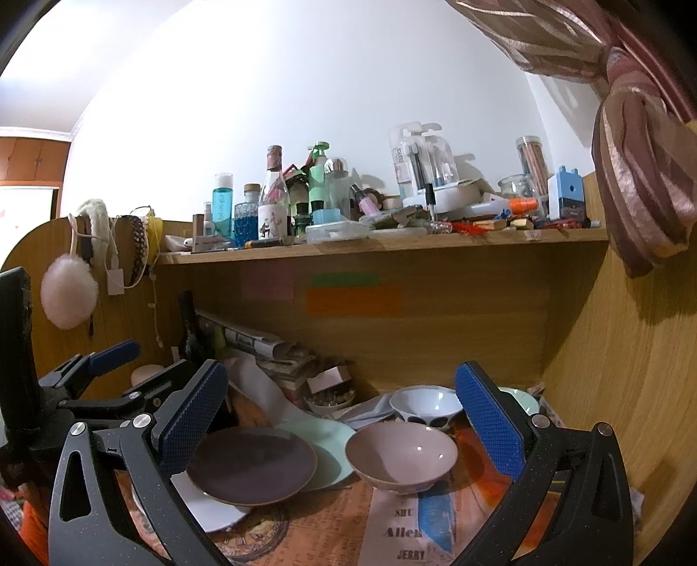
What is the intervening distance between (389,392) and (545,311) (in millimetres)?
377

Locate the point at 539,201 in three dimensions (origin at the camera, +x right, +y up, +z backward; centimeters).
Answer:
(26.8, 11.8, -27.6)

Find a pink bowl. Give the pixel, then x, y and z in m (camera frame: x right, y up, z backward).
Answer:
(401, 455), at (0.096, -0.264, -0.362)

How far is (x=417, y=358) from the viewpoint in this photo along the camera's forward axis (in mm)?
526

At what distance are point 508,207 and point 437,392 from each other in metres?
0.384

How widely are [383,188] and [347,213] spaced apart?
0.465ft

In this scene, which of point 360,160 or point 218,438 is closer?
point 218,438

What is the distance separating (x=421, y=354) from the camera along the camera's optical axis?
1.713 feet

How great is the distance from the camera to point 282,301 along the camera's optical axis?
0.599m

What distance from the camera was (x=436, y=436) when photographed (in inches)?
13.79

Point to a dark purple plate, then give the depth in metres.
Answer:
(252, 465), 0.329 metres

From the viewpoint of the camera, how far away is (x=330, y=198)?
42.7cm

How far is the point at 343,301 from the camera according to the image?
55.7 cm

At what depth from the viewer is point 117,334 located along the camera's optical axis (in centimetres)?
36.4

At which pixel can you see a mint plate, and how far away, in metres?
[332,444], 0.411 metres

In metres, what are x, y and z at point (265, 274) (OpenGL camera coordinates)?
(-0.174, 0.034, -0.603)

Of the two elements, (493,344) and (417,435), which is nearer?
(417,435)

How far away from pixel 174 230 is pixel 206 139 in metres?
0.335

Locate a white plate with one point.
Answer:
(205, 505)

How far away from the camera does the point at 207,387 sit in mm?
87

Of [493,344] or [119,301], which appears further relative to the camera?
[493,344]

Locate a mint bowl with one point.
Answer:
(521, 399)

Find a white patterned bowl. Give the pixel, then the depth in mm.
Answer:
[425, 405], 488 mm
